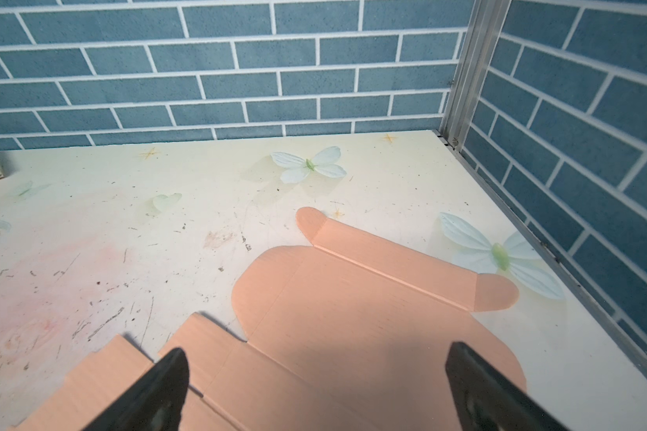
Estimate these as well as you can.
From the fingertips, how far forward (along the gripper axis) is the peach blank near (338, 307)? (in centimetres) It's 9.6 centimetres.
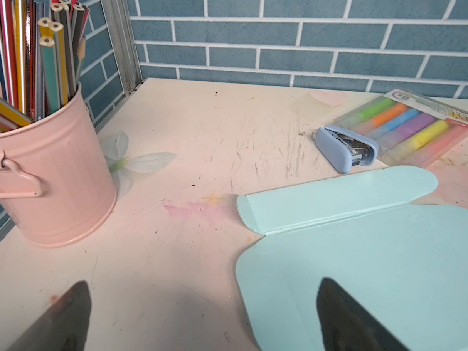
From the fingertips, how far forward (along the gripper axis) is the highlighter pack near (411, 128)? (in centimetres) It's 21.8 centimetres.
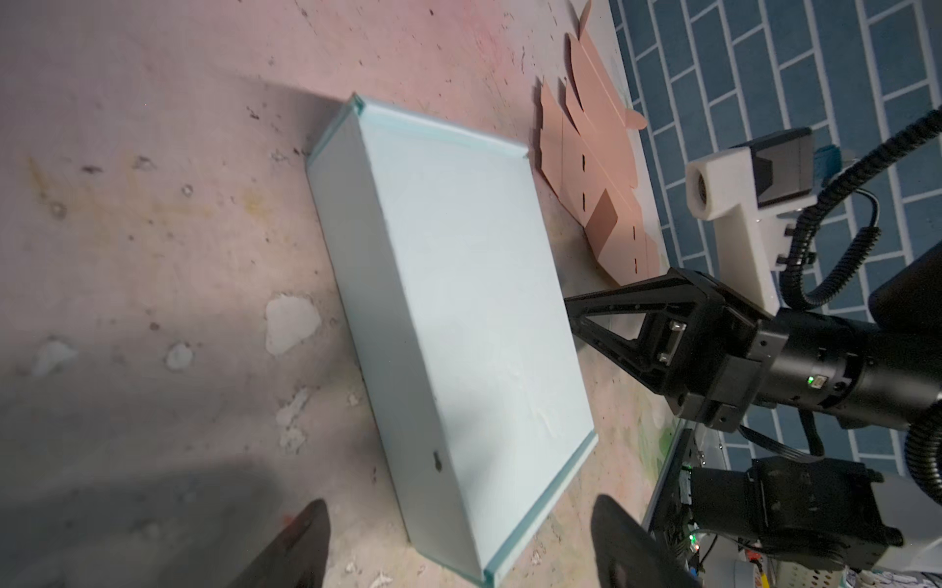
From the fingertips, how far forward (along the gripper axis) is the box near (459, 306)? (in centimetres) It's 4.9 centimetres.
